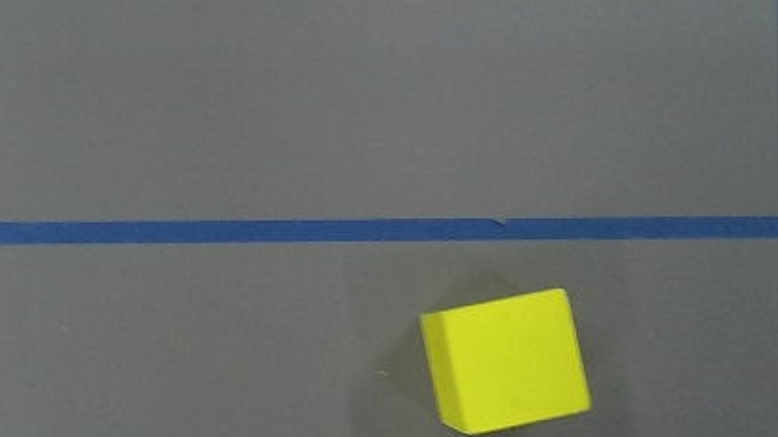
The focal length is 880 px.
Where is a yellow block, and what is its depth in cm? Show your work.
Position in the image: (506, 363)
Opposite edges: (432, 378), (579, 348)
Size in pixels = sqrt((579 - 432)^2 + (378 - 348)^2) = 150 px
True size: about 6.2 cm
Depth = focal length * true size / size in pixels = 880 * 6.2 / 150 = 36.4 cm
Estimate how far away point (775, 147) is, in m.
0.40
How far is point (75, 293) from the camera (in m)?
0.39
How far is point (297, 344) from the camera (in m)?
0.39
